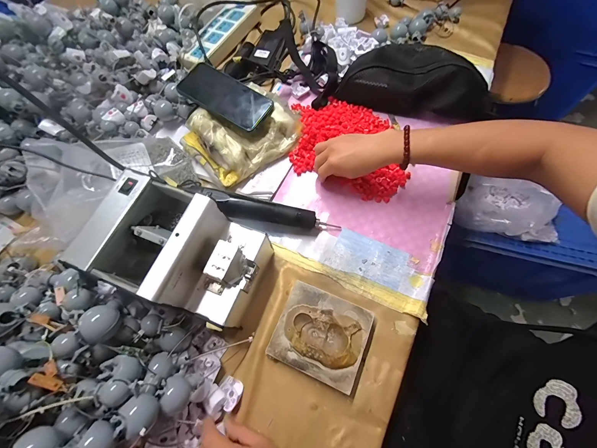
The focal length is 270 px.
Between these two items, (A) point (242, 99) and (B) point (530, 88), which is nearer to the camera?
(A) point (242, 99)

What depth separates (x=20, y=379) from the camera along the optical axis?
9.08 inches

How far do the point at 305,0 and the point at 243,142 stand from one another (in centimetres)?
51.4

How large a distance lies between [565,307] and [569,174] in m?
1.303

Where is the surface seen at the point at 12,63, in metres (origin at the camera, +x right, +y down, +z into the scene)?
(-0.594, -0.332, 0.551)

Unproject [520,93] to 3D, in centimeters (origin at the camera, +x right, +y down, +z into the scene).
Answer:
(99.8, -58.9, 119.6)

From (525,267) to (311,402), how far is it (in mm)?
928

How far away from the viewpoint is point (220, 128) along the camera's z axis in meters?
0.454

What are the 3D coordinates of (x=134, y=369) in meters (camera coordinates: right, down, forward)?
(-0.174, 0.155, 0.282)

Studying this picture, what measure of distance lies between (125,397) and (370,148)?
1.323 ft

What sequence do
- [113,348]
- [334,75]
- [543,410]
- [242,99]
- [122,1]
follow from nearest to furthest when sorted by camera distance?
[543,410] → [113,348] → [242,99] → [334,75] → [122,1]

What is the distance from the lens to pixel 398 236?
421 mm

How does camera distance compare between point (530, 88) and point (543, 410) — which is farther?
point (530, 88)

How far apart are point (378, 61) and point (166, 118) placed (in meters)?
0.429

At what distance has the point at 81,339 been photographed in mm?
268

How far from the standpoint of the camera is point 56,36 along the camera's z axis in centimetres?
57.3

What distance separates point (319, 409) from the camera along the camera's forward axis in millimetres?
344

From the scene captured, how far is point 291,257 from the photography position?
1.372ft

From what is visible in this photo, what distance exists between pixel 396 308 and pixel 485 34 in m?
0.684

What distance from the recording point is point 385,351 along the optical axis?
14.29 inches

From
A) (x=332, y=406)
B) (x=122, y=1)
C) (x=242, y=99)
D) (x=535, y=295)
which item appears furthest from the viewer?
(x=535, y=295)

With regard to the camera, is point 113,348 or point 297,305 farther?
point 297,305

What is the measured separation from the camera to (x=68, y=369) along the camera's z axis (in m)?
0.263
